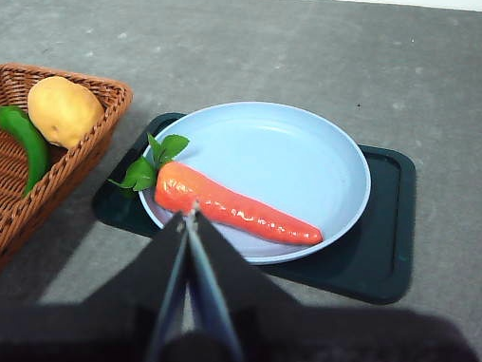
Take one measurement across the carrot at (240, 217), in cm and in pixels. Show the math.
True span ≈ 11.8 cm
Edges: (157, 178), (294, 243)
Span in the image = √((294 − 157)² + (243 − 178)²) = 152 px
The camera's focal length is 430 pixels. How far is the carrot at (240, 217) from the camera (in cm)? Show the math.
Distance from the camera = focal length × true span ÷ span in the image = 430 × 11.8 ÷ 152 = 33.4 cm
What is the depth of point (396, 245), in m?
0.324
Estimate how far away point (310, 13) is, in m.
0.666
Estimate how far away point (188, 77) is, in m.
0.556
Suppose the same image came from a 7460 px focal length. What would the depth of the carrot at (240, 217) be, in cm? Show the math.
Distance from the camera = focal length × true span ÷ span in the image = 7460 × 11.8 ÷ 152 = 579.1 cm
